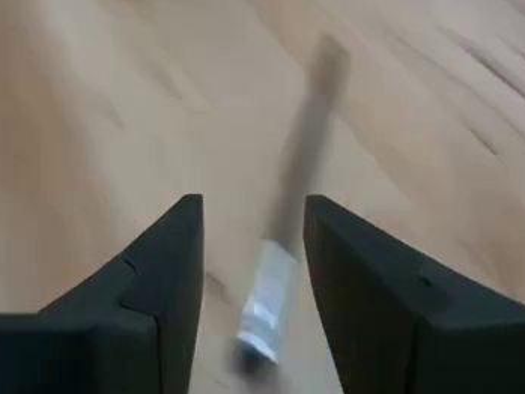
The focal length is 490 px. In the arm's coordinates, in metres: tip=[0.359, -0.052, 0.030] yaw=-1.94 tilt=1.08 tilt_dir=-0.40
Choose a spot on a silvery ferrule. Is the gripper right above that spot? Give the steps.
Silvery ferrule: at (268, 290)
Where the gripper would land: (234, 288)
Offset right in the picture ≈ 0.010 m
Offset up in the picture ≈ 0.000 m
Picture right, in the arm's axes = (cos(yaw), sin(yaw)) = (cos(-1.94), sin(-1.94)) = (-0.361, -0.933)
Picture up, in the arm's axes = (-sin(yaw), cos(yaw)) = (0.933, -0.361)
Move = offset right · picture right + offset up · picture up = 0.010 · (-0.361, -0.933) + 0.000 · (0.933, -0.361) = (-0.004, -0.009) m
New position = tip + move = (0.359, -0.052) + (-0.004, -0.009) = (0.355, -0.061) m
Length of the move = √((-0.004)² + (-0.009)²) = 0.010 m
Lined up (within 0.02 m)? 0.010 < 0.02, so yes
